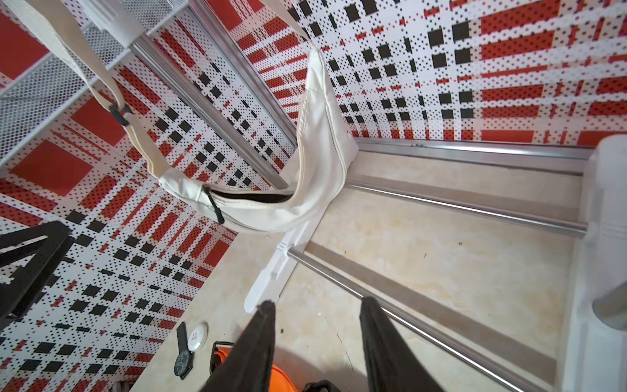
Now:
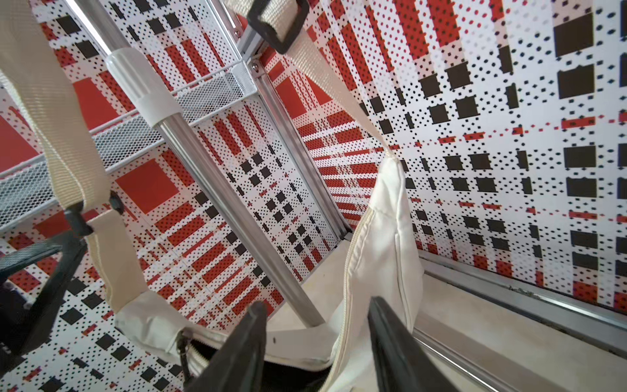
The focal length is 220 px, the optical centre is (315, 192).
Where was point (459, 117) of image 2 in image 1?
[366, 14]
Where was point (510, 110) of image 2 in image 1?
[396, 5]
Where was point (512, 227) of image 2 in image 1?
[409, 101]
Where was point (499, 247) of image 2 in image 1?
[405, 119]
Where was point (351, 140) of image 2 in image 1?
[289, 46]
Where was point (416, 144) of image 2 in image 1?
[341, 43]
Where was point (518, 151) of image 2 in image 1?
[405, 38]
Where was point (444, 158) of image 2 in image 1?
[361, 52]
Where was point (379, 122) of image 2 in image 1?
[310, 26]
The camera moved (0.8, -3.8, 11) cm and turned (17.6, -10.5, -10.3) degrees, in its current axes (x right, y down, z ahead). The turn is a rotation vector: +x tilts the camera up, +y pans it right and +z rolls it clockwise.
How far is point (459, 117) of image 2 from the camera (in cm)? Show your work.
Same point in image 1: (366, 14)
Lens distortion: small, but non-square pixels can throw off triangulation
Estimated depth ≈ 25.5 cm
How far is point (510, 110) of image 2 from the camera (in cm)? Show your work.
Same point in image 1: (396, 5)
Lens distortion: small, but non-square pixels can throw off triangulation
Estimated depth ≈ 21.8 cm
